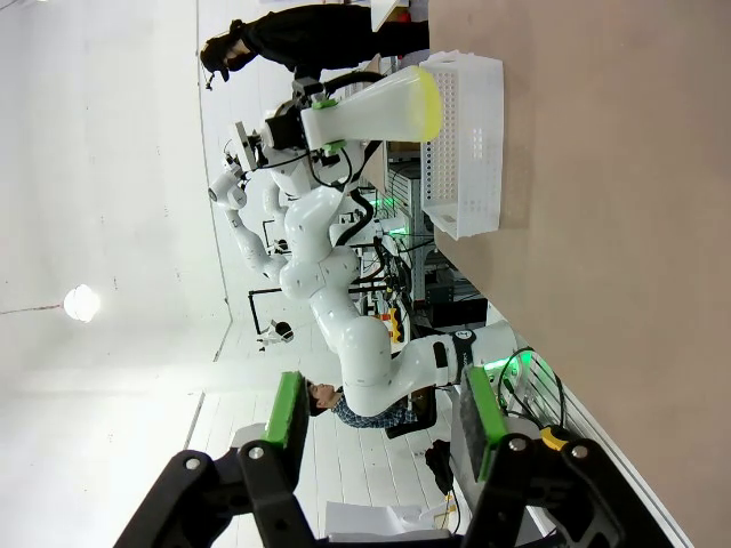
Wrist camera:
estimated depth of the surface at (629, 123) = 30.9 centimetres
shallower of the surface at (176, 388) and the surface at (77, 429) = the surface at (77, 429)
the surface at (460, 470) ↔ the surface at (176, 388) distance = 351.3 centimetres
distance from camera to the surface at (347, 485) = 282.2 centimetres
farther from viewpoint the surface at (717, 262) vs the surface at (642, 327) = the surface at (642, 327)
distance camera to the surface at (460, 470) = 119.9 centimetres
spatial distance the surface at (629, 123) to the surface at (347, 485) = 305.4 centimetres
d(the surface at (77, 429), the surface at (642, 327)) = 435.0 centimetres
